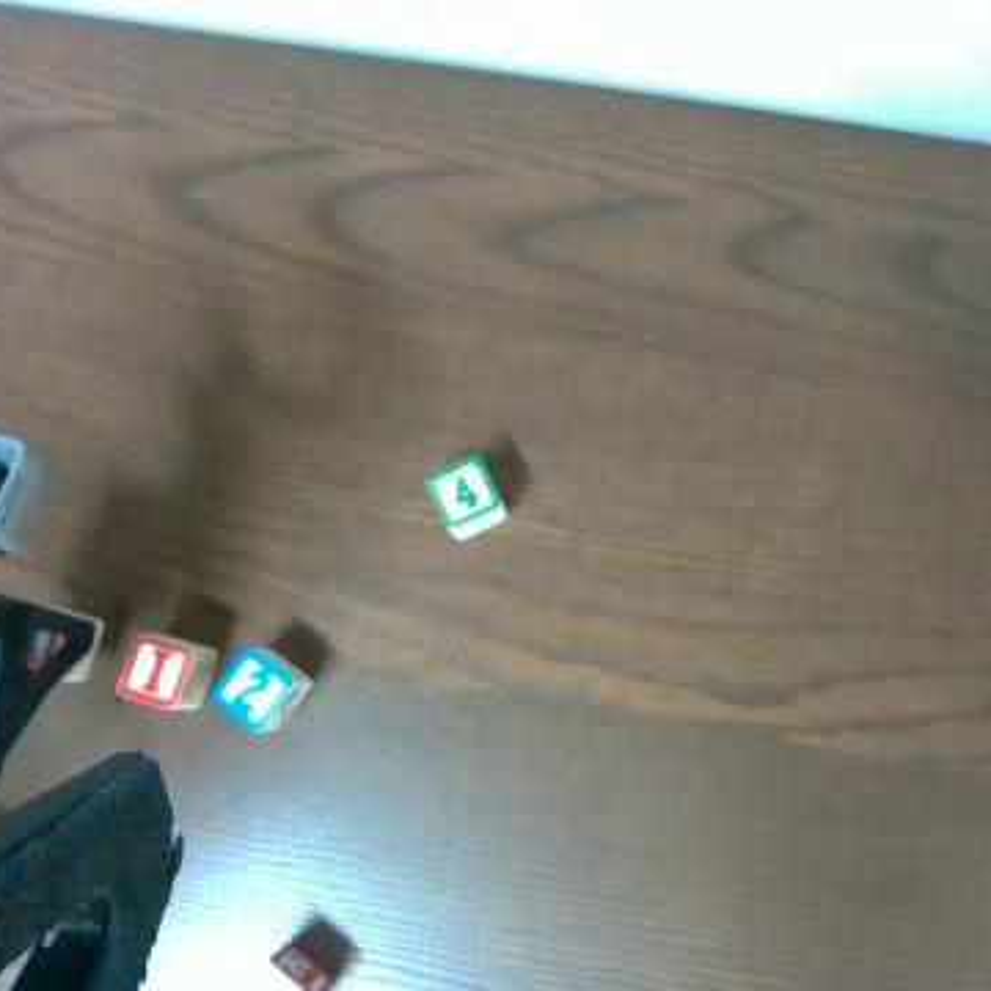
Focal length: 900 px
If a robot used the green-marked cube near (469,499)'s position as its estimate of where the block near (260,689) is, which way would that estimate be off in the image, right or left?
right

If you rotated the image a half turn, which side of the block near (260,689) would the green-marked cube near (469,499) be on, right or left?
left

